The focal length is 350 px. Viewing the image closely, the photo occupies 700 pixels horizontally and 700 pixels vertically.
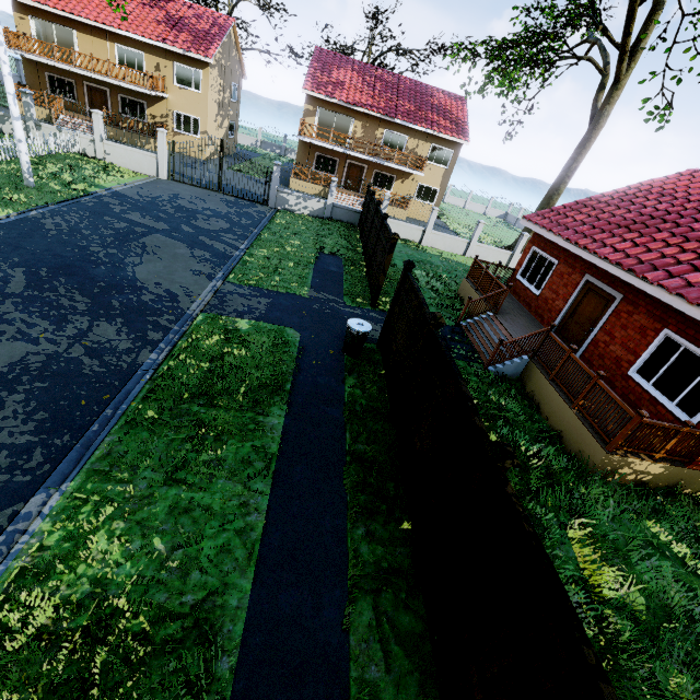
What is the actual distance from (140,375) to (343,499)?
4.75 meters

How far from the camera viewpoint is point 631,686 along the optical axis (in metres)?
4.45

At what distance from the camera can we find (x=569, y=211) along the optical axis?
534 inches

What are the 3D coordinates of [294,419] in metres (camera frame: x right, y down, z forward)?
(-1.10, 1.38, 6.96)

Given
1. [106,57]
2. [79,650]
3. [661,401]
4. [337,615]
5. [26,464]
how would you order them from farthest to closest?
[106,57] → [661,401] → [26,464] → [337,615] → [79,650]

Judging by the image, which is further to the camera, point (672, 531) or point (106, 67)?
point (106, 67)

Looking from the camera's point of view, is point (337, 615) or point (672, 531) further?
point (672, 531)

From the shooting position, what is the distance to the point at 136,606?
394cm

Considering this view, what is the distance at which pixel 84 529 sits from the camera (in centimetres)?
453

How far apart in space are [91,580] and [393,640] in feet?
12.0

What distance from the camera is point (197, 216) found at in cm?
1628

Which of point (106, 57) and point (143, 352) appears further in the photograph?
point (106, 57)

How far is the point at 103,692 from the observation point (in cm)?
338

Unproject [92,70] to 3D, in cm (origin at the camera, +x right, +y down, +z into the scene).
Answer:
(-1719, -1865, 2336)

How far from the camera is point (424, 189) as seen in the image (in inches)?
1200

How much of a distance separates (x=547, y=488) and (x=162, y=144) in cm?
2367

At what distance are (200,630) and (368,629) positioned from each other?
6.43 ft

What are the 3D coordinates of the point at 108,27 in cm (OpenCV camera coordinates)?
(-1652, -2206, 2397)

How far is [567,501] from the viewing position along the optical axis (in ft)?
21.8

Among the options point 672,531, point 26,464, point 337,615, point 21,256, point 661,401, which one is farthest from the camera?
point 21,256

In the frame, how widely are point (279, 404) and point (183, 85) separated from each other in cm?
3037

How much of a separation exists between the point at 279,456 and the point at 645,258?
1051cm

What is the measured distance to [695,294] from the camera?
7.58m
